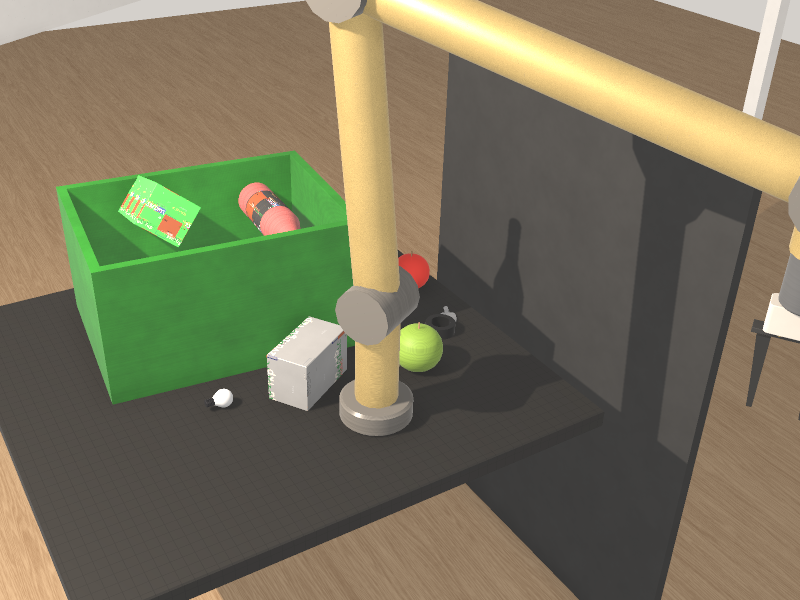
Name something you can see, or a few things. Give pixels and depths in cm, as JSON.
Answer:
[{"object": "bottle", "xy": [267, 210], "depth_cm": 150.7}]

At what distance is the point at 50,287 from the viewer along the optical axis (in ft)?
9.787

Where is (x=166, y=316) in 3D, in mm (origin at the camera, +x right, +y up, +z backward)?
(-332, -23, -1332)

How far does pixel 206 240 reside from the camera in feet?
5.332

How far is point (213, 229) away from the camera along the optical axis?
5.318 feet

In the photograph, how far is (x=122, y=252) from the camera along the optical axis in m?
1.567

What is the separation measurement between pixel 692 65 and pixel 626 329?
4.051 m

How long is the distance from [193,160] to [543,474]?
244.3 cm

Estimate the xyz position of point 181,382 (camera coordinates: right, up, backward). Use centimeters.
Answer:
(-32.6, -12.3, -139.7)

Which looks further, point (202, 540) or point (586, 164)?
point (586, 164)

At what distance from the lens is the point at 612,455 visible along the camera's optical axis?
173.8cm

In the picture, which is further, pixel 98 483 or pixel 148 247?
pixel 148 247

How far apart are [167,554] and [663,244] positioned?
0.880 m

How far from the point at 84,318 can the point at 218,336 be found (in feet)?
0.870

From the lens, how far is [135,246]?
1.572 metres

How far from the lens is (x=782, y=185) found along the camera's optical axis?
0.901 metres

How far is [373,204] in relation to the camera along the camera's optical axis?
1161 mm

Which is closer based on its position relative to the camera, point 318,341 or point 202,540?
point 202,540
